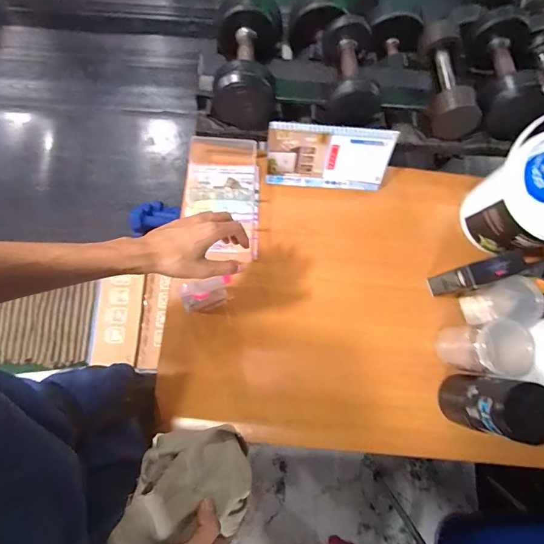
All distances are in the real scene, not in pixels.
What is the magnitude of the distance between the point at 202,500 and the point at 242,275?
469mm

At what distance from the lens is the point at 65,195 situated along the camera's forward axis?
1.74 meters

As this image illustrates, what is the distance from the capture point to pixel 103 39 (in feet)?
6.34

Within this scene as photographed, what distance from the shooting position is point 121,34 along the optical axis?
6.467ft

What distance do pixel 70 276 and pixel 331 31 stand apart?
2.432ft

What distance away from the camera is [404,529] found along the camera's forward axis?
5.077ft

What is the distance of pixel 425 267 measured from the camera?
33.38 inches

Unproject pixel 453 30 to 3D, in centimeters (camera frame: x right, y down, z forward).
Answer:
(38.9, -51.9, 84.9)

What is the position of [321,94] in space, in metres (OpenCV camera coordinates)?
(0.107, -0.385, 0.857)

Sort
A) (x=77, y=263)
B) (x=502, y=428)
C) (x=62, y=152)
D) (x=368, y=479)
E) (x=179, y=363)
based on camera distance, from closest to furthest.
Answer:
(x=77, y=263), (x=502, y=428), (x=179, y=363), (x=368, y=479), (x=62, y=152)

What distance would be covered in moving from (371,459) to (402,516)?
25.3 centimetres

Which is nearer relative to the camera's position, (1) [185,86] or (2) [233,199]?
(2) [233,199]

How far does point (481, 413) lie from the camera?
65.3cm

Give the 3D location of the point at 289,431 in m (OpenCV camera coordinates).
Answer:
(0.033, 0.313, 0.773)

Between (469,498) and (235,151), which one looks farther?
(469,498)

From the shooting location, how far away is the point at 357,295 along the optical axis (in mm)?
821

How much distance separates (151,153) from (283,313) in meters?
1.26

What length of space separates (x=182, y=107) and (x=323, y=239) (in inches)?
53.97

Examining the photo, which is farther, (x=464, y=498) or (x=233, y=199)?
(x=464, y=498)

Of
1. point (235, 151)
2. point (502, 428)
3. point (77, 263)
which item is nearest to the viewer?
point (77, 263)

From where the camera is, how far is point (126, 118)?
6.195 ft

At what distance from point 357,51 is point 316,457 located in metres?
1.38

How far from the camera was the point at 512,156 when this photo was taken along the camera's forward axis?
2.415ft
